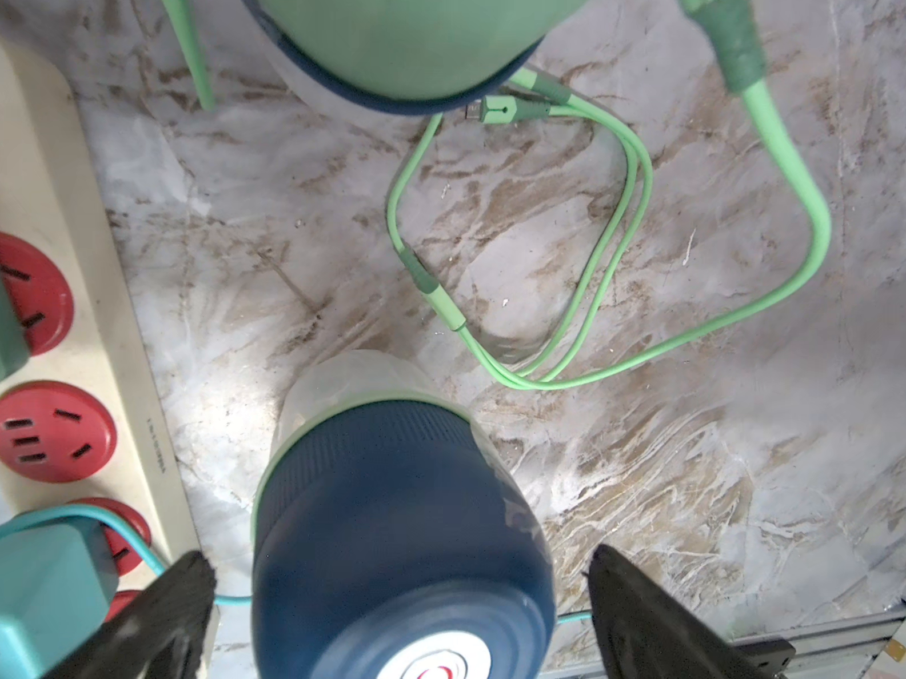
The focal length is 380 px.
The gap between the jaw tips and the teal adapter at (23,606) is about 10 centimetres.
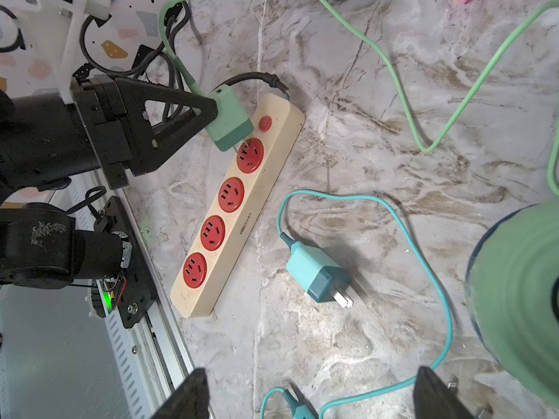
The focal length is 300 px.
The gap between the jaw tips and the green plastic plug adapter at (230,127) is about 24 centimetres.
